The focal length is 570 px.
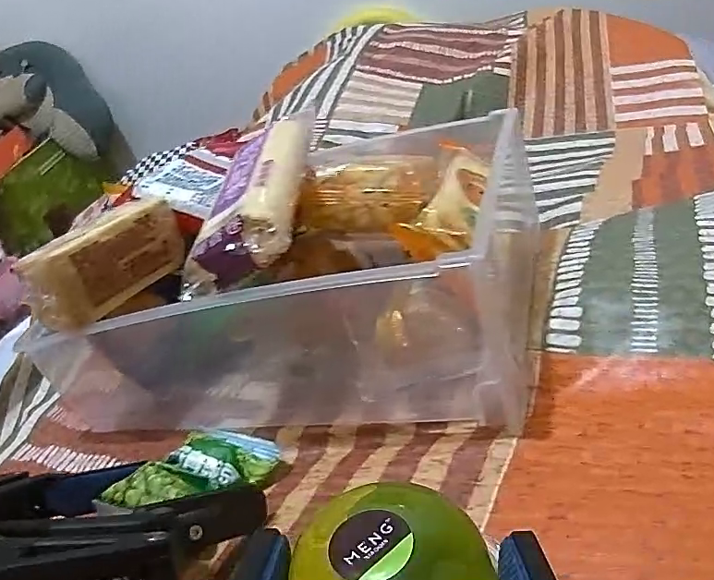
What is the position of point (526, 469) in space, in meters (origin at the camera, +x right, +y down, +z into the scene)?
(0.059, 0.061, 0.186)

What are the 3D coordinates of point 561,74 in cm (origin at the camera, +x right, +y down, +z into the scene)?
(23.2, -26.5, 61.5)

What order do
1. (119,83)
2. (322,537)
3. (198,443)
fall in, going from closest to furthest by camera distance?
(322,537) < (198,443) < (119,83)

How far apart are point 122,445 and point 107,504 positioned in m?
0.08

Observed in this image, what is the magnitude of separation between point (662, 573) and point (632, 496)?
31 millimetres

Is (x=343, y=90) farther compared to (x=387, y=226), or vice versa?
(x=343, y=90)

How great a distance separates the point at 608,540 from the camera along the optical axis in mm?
149

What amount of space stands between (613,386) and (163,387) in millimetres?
196

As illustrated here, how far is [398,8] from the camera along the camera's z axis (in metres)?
1.46

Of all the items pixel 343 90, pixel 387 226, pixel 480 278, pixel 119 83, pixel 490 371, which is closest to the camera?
pixel 480 278

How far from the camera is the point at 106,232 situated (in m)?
0.25

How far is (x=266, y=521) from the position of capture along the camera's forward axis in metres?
0.20

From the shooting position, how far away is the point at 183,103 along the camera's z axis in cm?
172.9

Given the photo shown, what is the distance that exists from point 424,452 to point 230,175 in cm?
15.3

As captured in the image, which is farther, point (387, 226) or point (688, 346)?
point (387, 226)

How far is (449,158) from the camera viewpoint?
0.913 ft

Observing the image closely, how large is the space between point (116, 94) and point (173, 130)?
9.51 inches

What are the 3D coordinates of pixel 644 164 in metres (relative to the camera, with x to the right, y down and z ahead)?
(0.223, -0.109, 0.409)

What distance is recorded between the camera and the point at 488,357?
18.9 cm

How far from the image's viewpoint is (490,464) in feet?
0.64

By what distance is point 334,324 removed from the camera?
19.8 centimetres

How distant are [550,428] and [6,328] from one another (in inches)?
46.75

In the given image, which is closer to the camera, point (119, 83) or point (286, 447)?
point (286, 447)
